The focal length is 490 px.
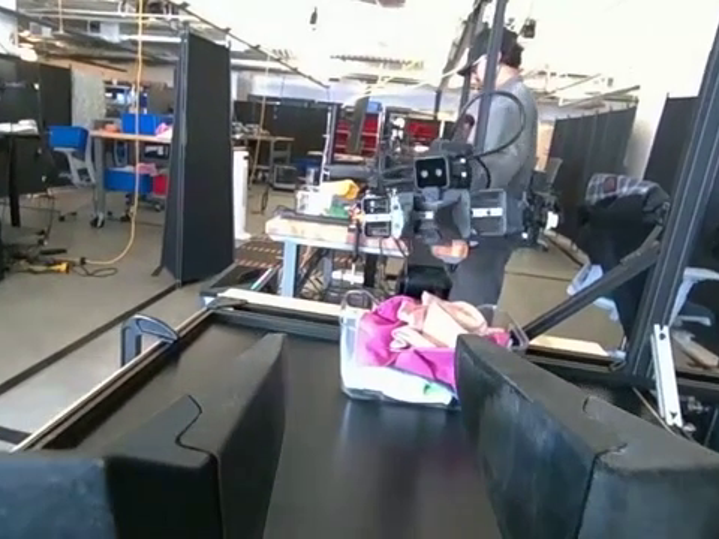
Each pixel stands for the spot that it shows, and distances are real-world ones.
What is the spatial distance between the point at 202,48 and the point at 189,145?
2.238 feet

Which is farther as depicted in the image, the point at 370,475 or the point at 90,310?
the point at 90,310

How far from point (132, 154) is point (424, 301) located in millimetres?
5112

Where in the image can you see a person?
[505,136]

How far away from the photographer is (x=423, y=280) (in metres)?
0.785

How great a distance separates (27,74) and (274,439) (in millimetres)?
5104

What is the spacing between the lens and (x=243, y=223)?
15.069ft

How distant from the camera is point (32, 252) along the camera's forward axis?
377.6 centimetres

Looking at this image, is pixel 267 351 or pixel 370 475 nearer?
pixel 267 351

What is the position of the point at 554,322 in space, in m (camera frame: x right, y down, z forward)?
(0.318, 0.087, 0.808)

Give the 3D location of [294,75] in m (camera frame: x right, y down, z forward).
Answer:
(-0.683, -2.015, 5.021)

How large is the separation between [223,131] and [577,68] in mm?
3031

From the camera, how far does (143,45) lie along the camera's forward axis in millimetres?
4803

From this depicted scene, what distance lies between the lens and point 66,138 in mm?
4570

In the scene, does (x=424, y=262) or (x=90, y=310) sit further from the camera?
(x=90, y=310)

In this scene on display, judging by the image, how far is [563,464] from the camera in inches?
2.65

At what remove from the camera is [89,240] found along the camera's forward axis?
179.81 inches

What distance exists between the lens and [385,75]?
193.68 inches
